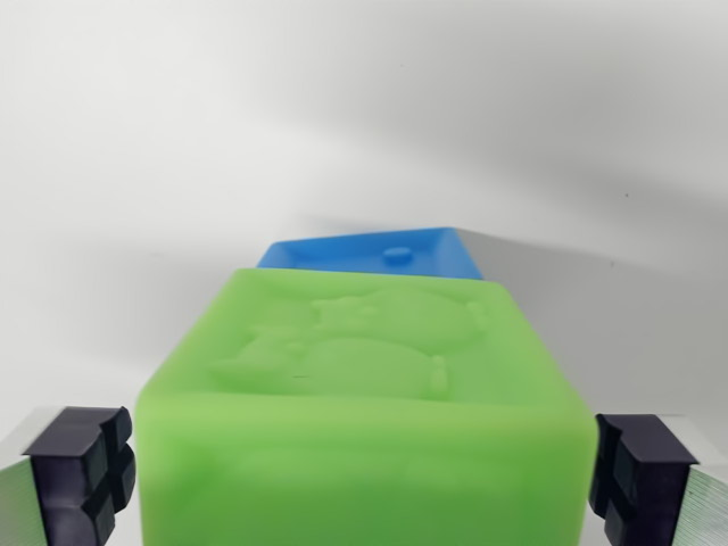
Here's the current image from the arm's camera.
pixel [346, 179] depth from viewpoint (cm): 16.3
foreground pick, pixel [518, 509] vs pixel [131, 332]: pixel [518, 509]
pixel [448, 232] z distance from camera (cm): 16.4
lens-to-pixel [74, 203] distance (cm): 16.5
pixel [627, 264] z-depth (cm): 17.0
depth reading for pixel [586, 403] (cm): 18.3
